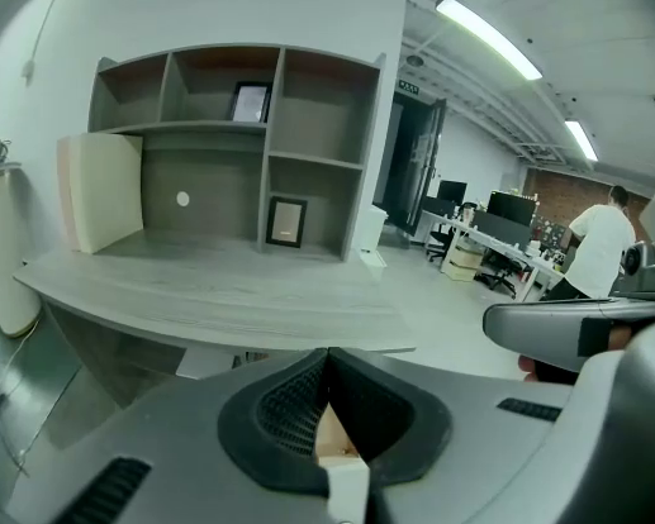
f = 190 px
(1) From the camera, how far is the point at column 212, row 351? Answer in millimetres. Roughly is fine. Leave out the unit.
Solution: 238
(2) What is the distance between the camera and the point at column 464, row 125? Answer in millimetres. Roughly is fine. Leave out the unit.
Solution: 2698
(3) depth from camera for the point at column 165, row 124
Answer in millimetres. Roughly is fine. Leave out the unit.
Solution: 325
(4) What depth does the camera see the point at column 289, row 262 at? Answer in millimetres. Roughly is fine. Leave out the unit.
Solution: 510
